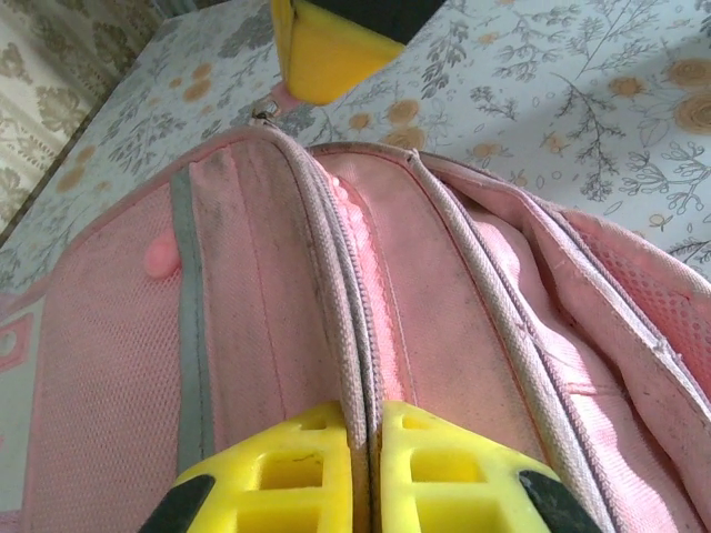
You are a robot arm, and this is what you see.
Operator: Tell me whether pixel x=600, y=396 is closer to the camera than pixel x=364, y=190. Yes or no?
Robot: Yes.
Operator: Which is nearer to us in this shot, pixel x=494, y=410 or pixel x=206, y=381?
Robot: Pixel x=494, y=410.
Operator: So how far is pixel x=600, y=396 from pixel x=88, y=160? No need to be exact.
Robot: 58 centimetres.
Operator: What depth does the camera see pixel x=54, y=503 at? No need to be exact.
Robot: 13 centimetres.
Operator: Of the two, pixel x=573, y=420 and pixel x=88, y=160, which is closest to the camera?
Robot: Pixel x=573, y=420.
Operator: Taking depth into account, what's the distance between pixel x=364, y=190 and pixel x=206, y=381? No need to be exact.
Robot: 8 centimetres.
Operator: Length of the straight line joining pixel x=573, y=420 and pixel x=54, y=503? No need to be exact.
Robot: 15 centimetres.
